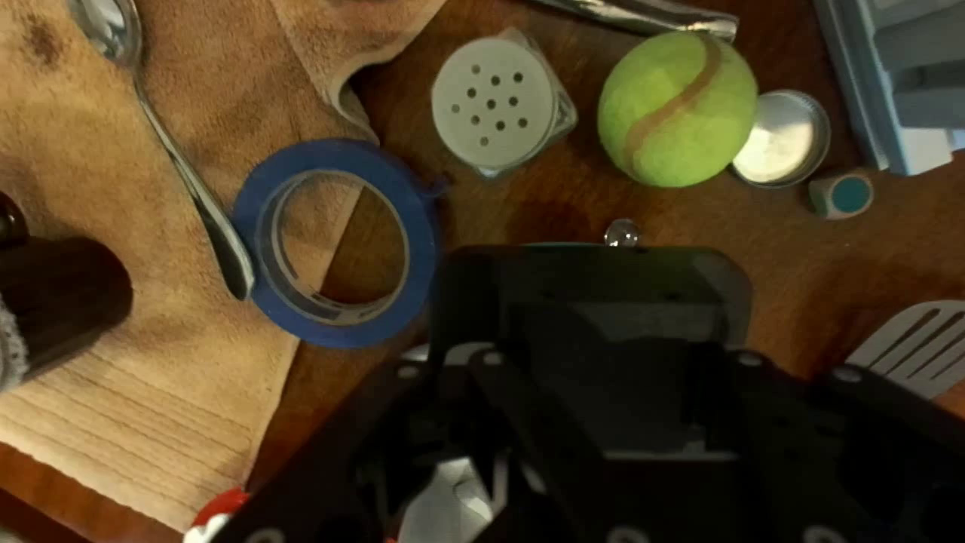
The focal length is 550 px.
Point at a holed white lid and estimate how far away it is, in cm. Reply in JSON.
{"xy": [494, 101], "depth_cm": 17.7}
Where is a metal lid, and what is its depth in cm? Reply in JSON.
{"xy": [781, 139], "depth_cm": 26.0}
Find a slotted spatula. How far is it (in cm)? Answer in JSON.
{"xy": [917, 344], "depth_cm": 24.8}
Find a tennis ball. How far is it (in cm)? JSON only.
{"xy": [678, 108], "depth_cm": 20.2}
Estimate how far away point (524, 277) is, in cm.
15.1
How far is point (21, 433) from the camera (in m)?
0.380
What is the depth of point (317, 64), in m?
0.250
